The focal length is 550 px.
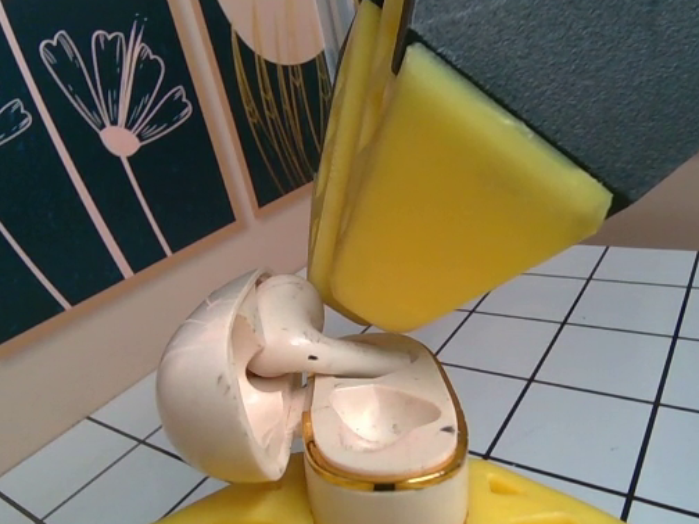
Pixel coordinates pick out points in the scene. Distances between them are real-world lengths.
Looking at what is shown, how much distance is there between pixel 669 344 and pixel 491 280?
481mm

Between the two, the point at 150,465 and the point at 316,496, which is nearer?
the point at 316,496

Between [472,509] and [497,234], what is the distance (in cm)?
3.7

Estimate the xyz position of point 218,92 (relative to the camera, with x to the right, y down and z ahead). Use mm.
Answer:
(-159, -206, 686)

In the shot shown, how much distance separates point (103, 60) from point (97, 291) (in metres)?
0.23

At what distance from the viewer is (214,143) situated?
0.68 m

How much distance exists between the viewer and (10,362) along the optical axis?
20.13 inches

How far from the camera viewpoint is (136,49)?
598 millimetres

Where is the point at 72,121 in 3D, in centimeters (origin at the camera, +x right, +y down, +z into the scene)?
(-26.8, -13.6, 54.8)

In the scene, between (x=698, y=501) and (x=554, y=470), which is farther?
(x=554, y=470)

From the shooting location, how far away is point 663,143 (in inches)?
2.77

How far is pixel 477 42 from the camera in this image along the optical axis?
66mm

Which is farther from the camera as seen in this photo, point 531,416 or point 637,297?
point 637,297

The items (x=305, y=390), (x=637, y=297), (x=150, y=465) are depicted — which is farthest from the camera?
(x=637, y=297)

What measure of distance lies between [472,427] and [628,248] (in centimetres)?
36.5

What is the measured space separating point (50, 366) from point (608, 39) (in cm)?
58.5

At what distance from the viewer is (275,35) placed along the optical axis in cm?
75.5

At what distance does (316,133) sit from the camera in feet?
2.73

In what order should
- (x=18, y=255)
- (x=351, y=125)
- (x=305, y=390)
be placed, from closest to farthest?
(x=305, y=390), (x=351, y=125), (x=18, y=255)

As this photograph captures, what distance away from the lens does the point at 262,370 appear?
0.08 meters

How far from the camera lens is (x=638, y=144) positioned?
0.07 meters

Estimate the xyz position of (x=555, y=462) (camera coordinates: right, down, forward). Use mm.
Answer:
(148, 144, 379)

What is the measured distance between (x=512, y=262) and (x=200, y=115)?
2.127ft
